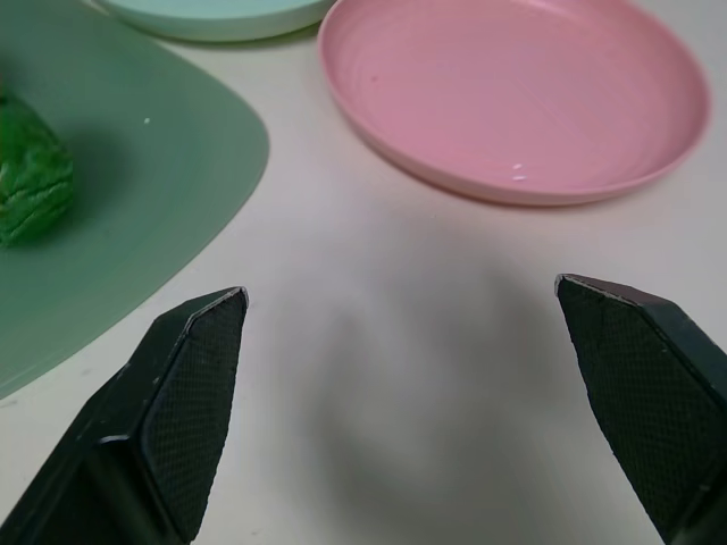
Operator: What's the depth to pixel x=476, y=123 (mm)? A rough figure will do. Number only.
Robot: 220
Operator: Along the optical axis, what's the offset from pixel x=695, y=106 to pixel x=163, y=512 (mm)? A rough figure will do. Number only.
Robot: -156
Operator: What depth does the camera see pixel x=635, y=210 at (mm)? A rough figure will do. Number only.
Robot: 198
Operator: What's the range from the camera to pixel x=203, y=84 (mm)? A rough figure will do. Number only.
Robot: 230
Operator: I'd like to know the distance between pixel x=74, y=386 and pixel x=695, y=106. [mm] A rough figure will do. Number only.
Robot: 293
